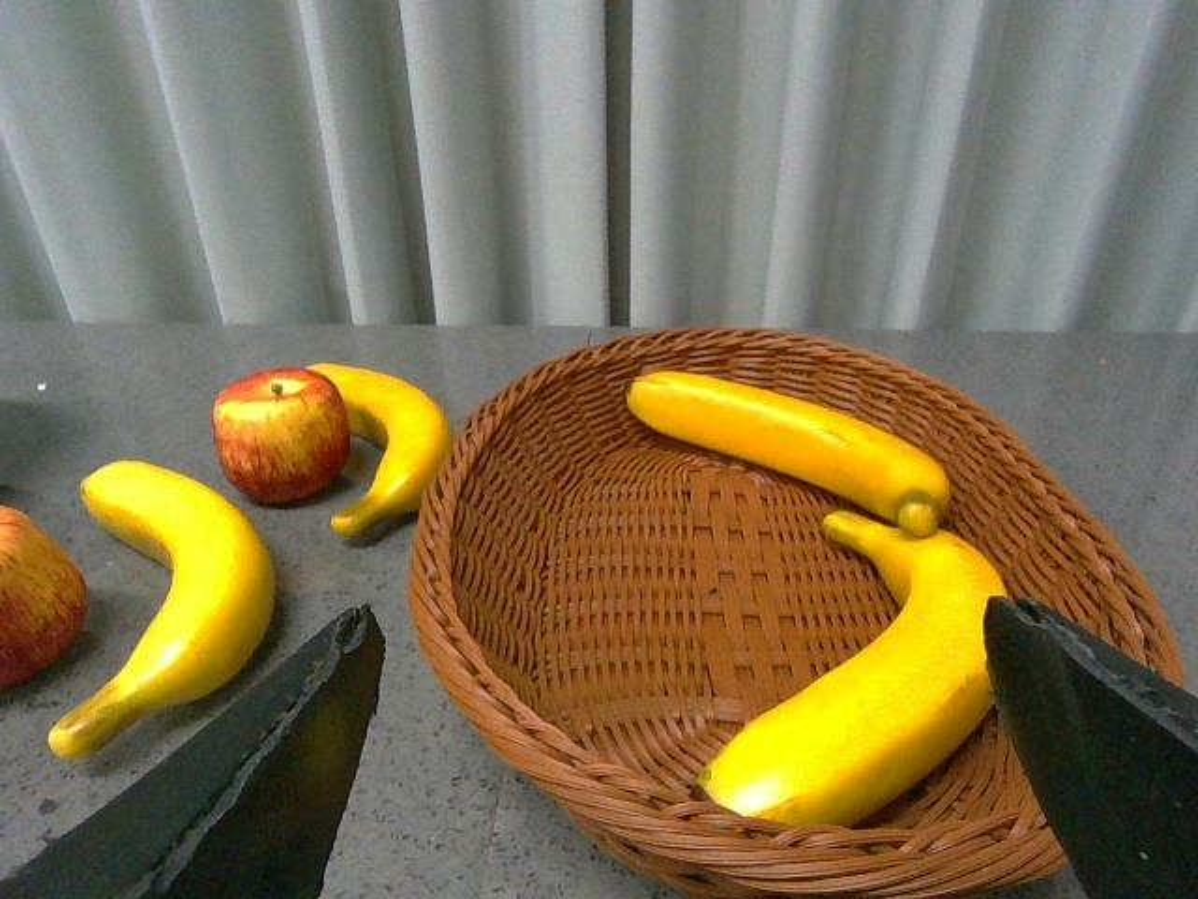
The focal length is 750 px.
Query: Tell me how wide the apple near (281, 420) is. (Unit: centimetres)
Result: 6.6 cm
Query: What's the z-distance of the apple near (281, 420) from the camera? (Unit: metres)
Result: 0.379 m
